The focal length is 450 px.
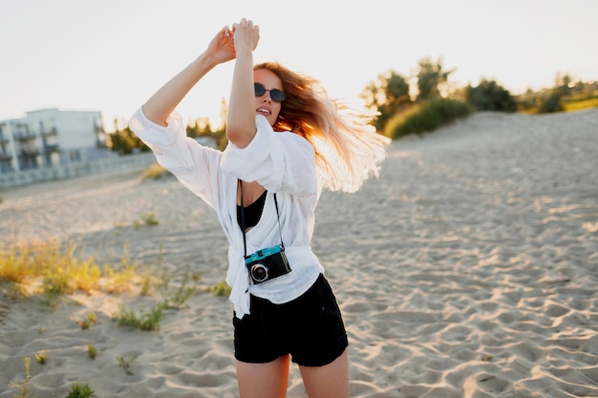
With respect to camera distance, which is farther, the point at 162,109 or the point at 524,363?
the point at 524,363

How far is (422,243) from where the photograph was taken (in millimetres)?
6184

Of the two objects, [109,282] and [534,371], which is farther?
[109,282]

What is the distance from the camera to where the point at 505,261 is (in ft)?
16.8

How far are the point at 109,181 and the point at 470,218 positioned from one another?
2153 centimetres

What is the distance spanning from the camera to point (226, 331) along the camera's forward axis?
12.8ft

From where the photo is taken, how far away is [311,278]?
179 centimetres

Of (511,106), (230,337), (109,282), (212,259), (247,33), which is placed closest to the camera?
(247,33)

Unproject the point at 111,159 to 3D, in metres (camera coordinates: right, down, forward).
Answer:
(-14.89, -3.11, 35.34)

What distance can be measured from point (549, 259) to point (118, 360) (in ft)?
14.7

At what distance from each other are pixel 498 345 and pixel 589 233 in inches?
124

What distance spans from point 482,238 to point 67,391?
5.21 meters

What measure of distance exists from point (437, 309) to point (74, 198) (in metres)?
16.1

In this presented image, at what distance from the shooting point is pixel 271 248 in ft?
5.62

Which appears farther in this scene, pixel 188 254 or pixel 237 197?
pixel 188 254

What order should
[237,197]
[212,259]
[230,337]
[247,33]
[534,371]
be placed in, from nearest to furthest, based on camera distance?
[247,33]
[237,197]
[534,371]
[230,337]
[212,259]

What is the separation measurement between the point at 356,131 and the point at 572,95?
49255 mm

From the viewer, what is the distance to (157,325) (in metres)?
3.87

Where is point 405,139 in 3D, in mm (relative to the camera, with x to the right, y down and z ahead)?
(5202, -2893, 21766)

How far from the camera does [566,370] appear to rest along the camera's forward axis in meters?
2.90

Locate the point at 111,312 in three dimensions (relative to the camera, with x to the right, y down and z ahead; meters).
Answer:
(-1.77, 1.07, 4.19)

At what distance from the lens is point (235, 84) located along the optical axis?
1.47 meters

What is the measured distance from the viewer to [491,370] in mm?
3010
